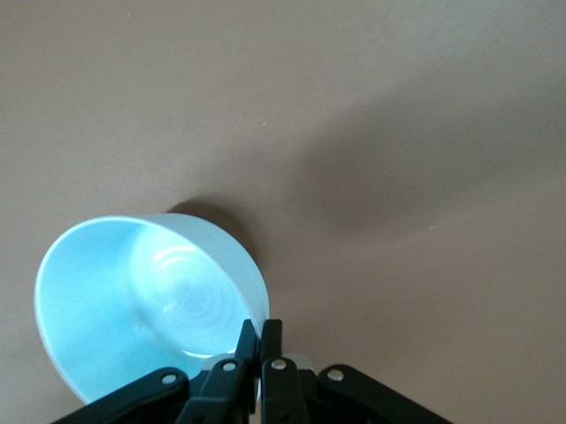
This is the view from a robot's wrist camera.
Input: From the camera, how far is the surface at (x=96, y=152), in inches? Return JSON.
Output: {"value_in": 13.5}
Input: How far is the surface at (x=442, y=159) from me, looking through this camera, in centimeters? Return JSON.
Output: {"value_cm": 28.7}
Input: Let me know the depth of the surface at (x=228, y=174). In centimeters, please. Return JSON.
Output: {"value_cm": 33.2}
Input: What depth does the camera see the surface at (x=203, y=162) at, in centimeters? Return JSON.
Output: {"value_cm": 33.2}
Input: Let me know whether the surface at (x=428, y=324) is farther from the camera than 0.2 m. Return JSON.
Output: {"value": true}
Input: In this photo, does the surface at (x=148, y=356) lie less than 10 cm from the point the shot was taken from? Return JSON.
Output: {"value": false}
